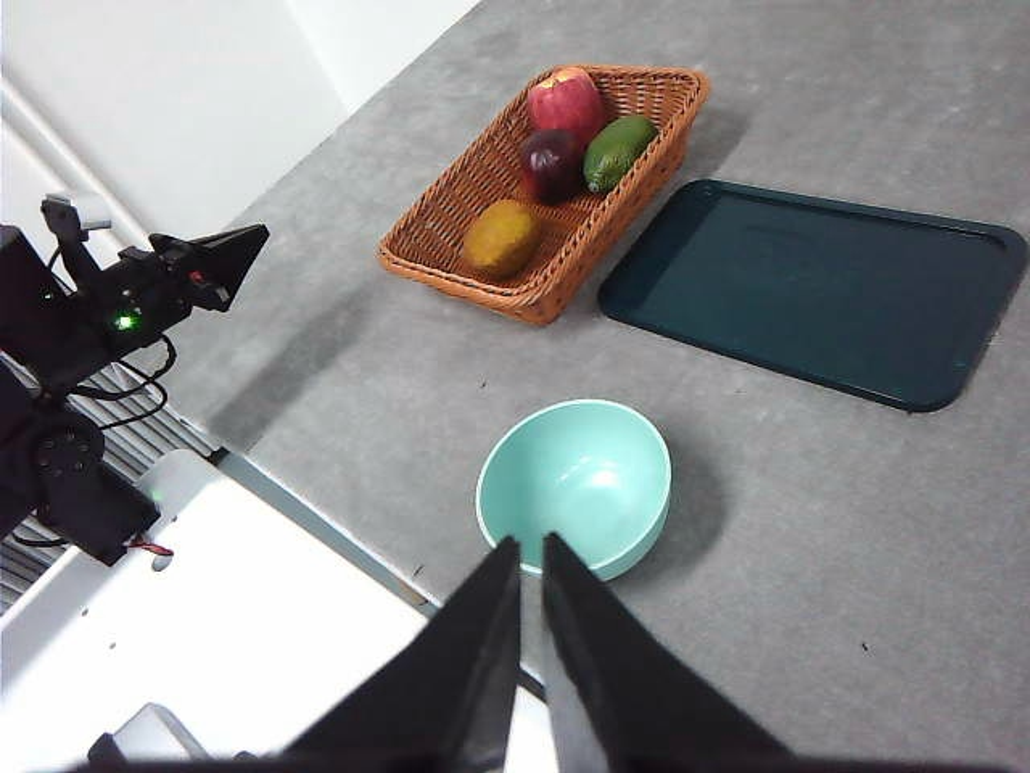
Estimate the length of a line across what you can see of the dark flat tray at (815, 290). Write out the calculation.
Actual span ~ 26.9 cm
Edge pixels: (647, 226), (995, 331)
Span in pixels = sqrt((995 - 647)**2 + (331 - 226)**2) = 363 px
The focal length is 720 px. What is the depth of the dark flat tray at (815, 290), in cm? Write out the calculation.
Distance from the camera = focal length * actual span / span in pixels = 720 * 26.9 / 363 = 53.4 cm
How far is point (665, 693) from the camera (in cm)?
7.5
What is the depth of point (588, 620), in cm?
9.1
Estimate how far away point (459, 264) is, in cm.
66.2
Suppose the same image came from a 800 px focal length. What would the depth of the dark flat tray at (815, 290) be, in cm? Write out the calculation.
Distance from the camera = focal length * actual span / span in pixels = 800 * 26.9 / 363 = 59.3 cm
